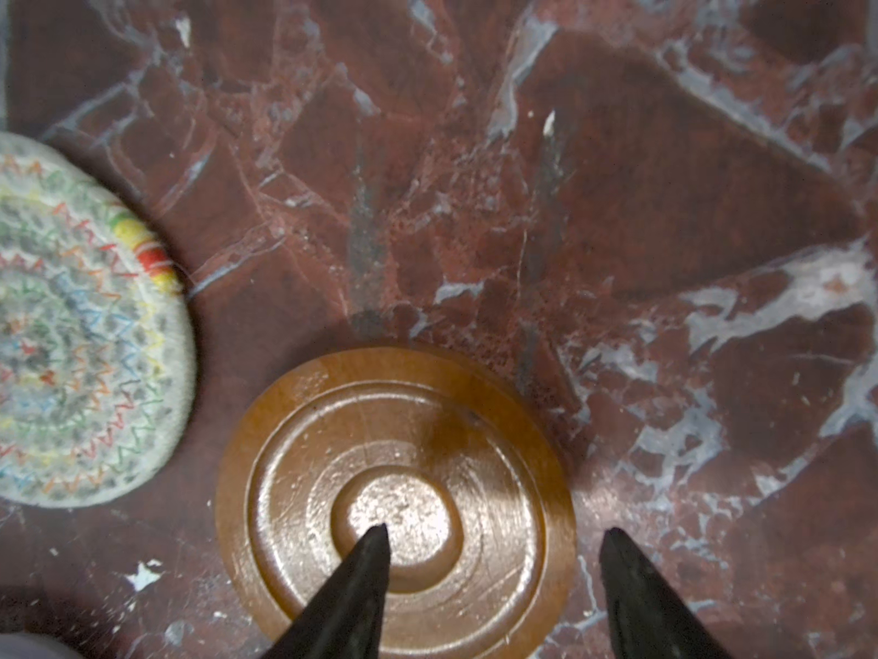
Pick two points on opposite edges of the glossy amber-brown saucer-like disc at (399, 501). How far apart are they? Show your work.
Real size ≈ 10.6 cm
Opposite edges: (217, 498), (571, 505)
Apparent size = √((571 - 217)² + (505 - 498)²) = 354 px
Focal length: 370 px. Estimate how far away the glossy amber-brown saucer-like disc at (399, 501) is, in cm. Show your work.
Distance from the camera = focal length × real size / apparent size = 370 × 10.6 / 354 = 11.1 cm
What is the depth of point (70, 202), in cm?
10.3
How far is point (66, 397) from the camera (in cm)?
11.5
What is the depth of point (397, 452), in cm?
10.8
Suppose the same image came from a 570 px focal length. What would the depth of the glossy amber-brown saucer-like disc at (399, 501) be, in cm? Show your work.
Distance from the camera = focal length × real size / apparent size = 570 × 10.6 / 354 = 17.1 cm
